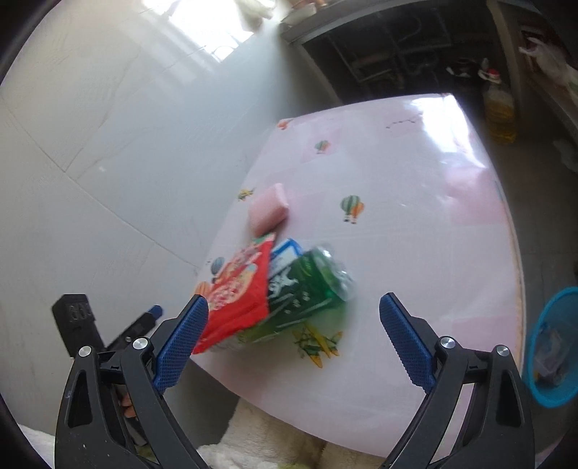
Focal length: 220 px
Compared with the red snack packet, the pink sponge is, in distance from the camera, farther.
The vertical direction in the picture that takes the pink sponge to the red snack packet is down.
